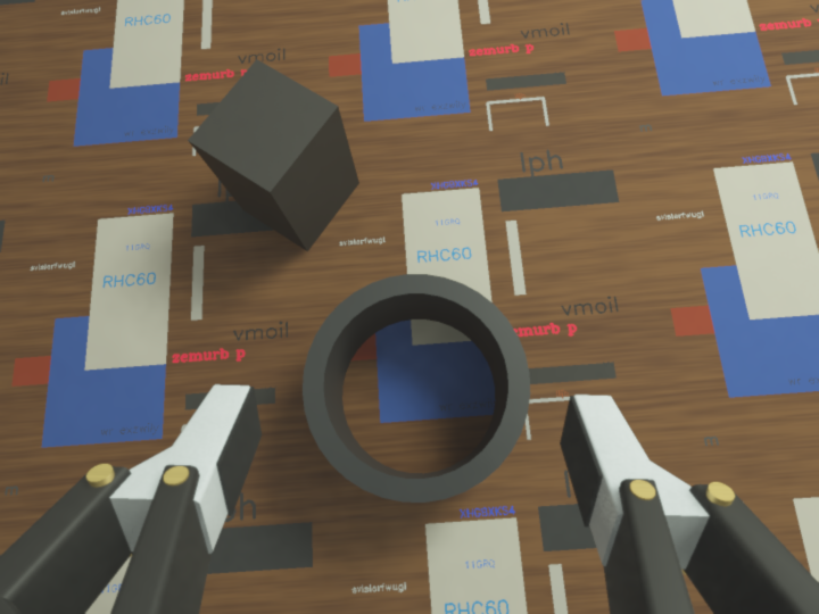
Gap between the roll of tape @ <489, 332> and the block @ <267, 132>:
5.0cm
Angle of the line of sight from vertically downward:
15 degrees
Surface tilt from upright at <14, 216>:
90 degrees
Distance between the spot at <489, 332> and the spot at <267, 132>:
12.7cm
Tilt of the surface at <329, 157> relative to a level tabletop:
90 degrees
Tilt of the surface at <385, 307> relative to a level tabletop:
90 degrees
